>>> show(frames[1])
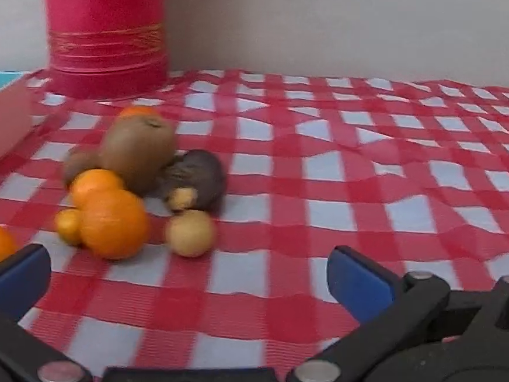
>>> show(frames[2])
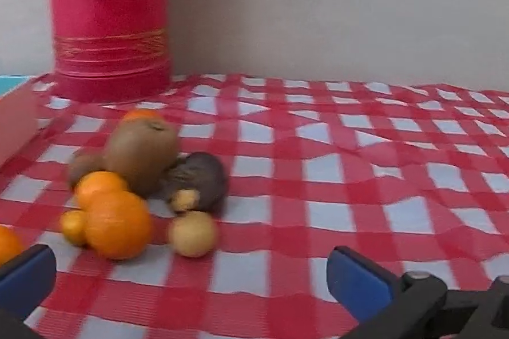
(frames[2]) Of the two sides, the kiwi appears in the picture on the left.
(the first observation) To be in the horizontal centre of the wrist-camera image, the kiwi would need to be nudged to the right.
